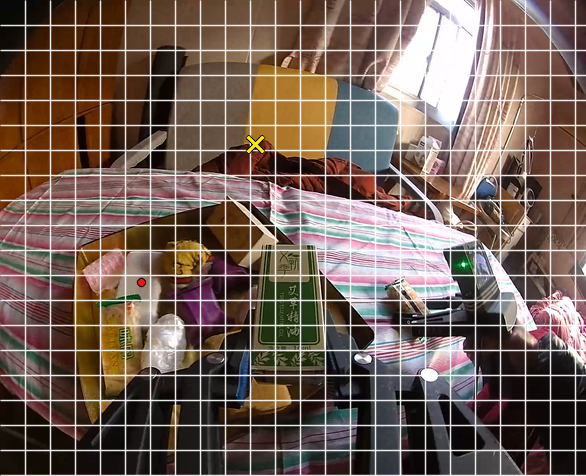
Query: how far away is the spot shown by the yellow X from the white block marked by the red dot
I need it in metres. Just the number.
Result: 0.552
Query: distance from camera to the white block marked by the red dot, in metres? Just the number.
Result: 0.218
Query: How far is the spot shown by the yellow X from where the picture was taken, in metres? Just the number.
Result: 0.623
